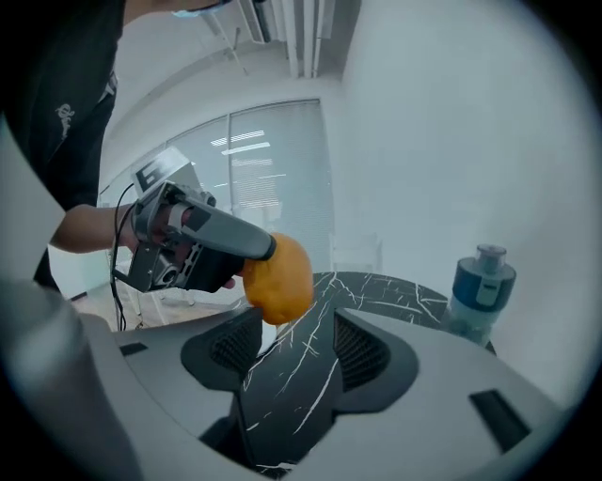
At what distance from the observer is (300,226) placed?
4.776 feet

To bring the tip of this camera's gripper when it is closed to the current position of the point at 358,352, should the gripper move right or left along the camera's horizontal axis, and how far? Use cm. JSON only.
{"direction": "right", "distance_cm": 3.8}

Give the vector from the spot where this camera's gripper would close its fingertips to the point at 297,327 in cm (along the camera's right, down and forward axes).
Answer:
(-0.1, 20.0, 25.7)

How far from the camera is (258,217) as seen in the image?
1466 mm

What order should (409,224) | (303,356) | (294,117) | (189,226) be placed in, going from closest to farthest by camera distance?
(189,226) → (303,356) → (409,224) → (294,117)

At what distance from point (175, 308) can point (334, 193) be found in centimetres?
247.5

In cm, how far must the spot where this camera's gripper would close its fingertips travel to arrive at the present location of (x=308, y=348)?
27.9

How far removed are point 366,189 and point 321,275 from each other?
886 mm

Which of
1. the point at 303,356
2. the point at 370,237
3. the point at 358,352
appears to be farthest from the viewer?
the point at 370,237

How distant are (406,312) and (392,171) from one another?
2.664 feet

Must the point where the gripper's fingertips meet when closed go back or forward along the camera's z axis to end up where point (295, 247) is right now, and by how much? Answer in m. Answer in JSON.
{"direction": "forward", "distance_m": 0.022}

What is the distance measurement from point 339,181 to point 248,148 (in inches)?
41.42

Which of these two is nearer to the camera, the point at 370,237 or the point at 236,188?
the point at 370,237

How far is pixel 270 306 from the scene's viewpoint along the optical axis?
10.1 cm

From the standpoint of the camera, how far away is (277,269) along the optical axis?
0.109 m

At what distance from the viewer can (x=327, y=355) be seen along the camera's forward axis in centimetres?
26.1

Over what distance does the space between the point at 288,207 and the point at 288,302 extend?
1.389m

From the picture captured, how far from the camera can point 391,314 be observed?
1.162ft

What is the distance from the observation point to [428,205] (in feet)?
1.740

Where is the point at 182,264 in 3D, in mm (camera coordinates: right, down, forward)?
(-123, 27, 122)

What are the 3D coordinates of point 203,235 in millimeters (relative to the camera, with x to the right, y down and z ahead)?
(-72, -2, 94)

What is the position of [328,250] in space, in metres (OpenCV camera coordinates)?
(0.297, 0.125, 1.471)

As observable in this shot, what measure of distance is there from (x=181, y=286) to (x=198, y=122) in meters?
2.296

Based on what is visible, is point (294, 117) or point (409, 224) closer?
point (409, 224)

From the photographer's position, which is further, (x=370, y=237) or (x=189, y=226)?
(x=370, y=237)

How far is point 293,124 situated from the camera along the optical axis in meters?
1.307

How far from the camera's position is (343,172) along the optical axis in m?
1.330
